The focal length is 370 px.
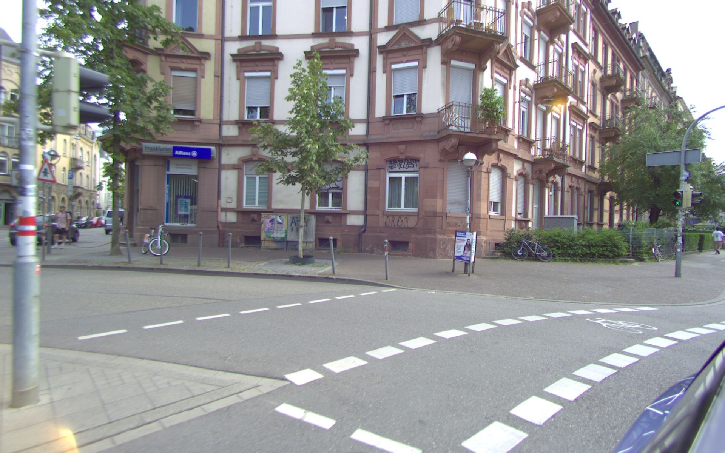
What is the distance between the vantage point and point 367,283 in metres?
9.40

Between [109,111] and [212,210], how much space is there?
13850 mm

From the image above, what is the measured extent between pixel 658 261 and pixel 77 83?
68.8 ft

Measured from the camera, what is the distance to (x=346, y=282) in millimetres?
9449

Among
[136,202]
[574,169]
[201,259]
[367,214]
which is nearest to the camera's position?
[201,259]

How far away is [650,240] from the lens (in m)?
17.4

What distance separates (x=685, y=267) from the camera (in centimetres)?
1455

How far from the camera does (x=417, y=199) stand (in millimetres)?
15362

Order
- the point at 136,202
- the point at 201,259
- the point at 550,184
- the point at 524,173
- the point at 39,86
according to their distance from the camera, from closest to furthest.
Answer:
the point at 39,86
the point at 201,259
the point at 136,202
the point at 524,173
the point at 550,184

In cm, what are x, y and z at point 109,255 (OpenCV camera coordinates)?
(-833, 107, 1259)

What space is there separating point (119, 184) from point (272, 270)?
6912 mm

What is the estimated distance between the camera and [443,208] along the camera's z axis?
1452 cm

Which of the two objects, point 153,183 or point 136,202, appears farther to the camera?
point 136,202

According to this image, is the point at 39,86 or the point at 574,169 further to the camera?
the point at 574,169

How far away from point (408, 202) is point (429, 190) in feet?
3.90

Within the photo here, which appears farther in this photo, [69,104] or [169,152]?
[169,152]

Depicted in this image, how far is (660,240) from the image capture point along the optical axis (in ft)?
58.9

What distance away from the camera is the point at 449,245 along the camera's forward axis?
14467 mm

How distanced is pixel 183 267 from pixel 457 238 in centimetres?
792

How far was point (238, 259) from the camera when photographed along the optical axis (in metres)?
12.5

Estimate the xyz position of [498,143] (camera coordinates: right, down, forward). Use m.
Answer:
(5.31, -2.84, 14.12)

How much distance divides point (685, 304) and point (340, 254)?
10082mm

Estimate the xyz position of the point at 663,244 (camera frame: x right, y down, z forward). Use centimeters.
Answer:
(1467, 101, 1799)
